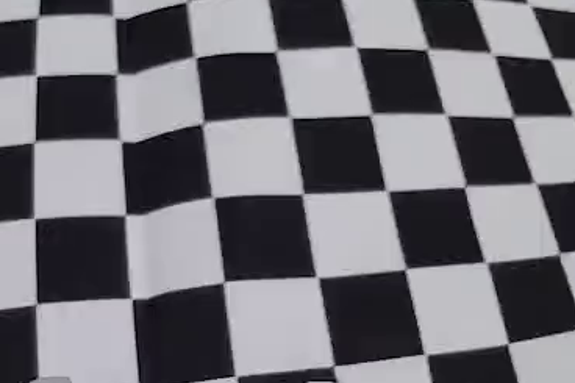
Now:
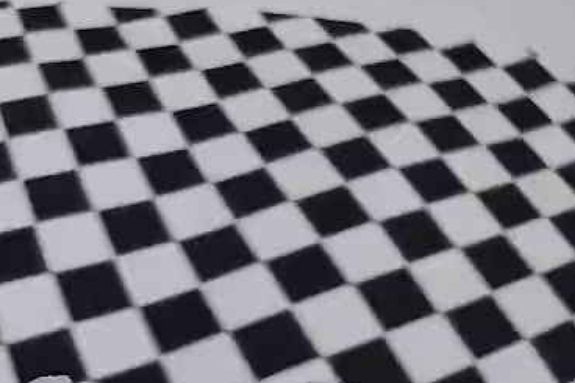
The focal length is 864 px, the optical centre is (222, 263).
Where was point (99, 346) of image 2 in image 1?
[494, 221]
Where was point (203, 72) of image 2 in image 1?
out of view
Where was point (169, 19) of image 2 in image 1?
out of view
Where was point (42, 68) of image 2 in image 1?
out of view
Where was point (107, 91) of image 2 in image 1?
out of view
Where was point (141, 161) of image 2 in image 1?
[538, 15]
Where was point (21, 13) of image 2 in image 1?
out of view
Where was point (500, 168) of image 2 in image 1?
out of view
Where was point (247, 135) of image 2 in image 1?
out of view
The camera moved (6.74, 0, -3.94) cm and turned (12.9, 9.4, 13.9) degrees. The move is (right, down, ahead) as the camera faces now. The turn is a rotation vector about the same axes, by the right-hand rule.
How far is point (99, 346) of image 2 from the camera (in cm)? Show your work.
In image 1: (494, 221)
Lens distortion: too large to triangulate
Depth ≈ 23.9 cm
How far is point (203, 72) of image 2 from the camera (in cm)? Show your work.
In image 1: out of view, so can't triangulate
Depth ≈ 32.5 cm
